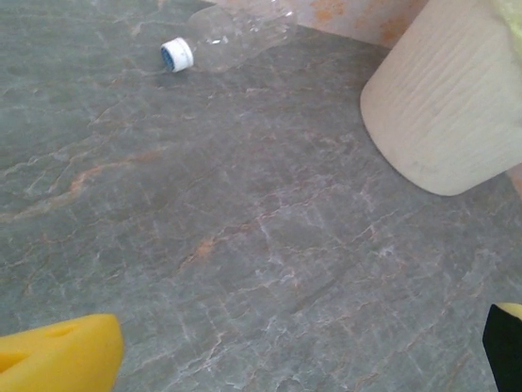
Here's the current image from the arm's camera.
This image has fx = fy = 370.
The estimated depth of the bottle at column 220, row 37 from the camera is 0.393 metres.
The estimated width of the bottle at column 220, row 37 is 0.064 metres.
